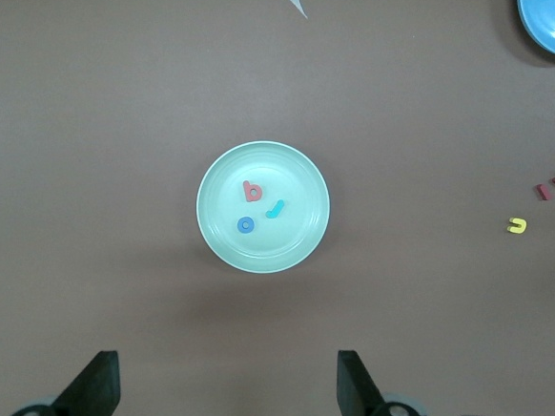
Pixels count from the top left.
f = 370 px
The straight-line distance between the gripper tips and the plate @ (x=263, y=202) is four hundred thirteen millimetres.
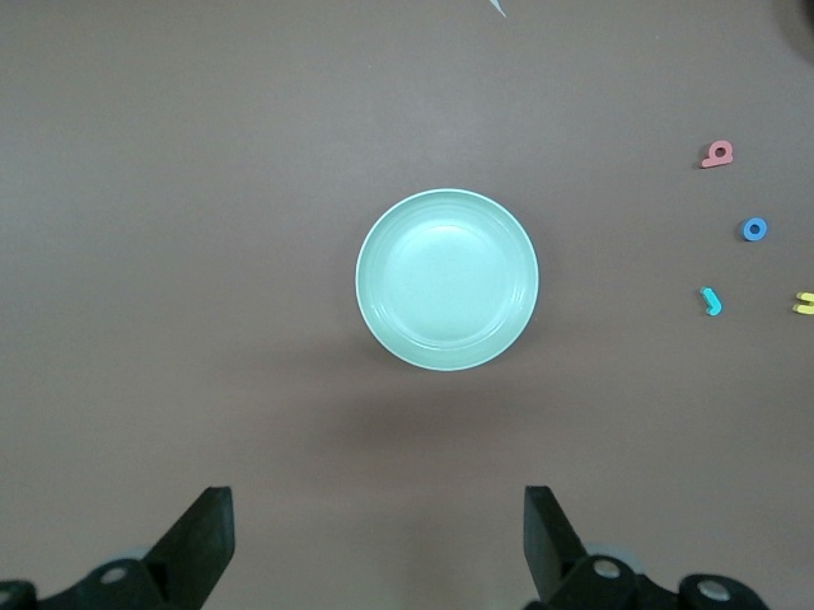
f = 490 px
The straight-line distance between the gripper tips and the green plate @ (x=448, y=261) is four hundred five millimetres.
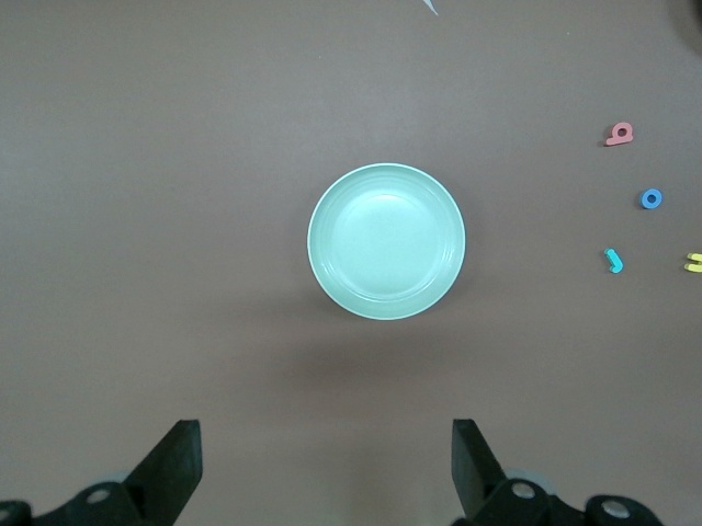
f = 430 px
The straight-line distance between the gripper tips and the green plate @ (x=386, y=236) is four hundred four millimetres.
